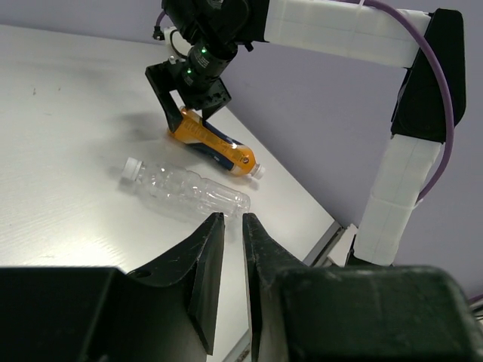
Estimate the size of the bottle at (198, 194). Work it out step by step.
Real size ≈ 23.0 cm
Endpoints: (123, 168), (246, 211)
Size in the image = √((246 - 123)² + (211 - 168)²) = 130 px
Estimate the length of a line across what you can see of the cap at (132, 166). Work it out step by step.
Real size ≈ 3.1 cm
Endpoints: (128, 178), (135, 159)
Size in the image = √((135 - 128)² + (178 - 159)²) = 20 px
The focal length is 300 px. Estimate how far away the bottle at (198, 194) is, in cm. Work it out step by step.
Distance from the camera = focal length · real size / size in the image = 300 · 23.0 / 130 = 53.1 cm
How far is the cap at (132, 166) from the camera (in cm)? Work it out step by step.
Distance from the camera = focal length · real size / size in the image = 300 · 3.1 / 20 = 46.5 cm
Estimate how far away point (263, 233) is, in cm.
11.1
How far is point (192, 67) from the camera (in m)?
0.450
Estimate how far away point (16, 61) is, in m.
0.507
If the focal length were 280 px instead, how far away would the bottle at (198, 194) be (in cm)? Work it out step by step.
Distance from the camera = focal length · real size / size in the image = 280 · 23.0 / 130 = 49.5 cm
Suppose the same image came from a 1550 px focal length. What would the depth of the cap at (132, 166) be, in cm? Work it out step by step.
Distance from the camera = focal length · real size / size in the image = 1550 · 3.1 / 20 = 240.2 cm
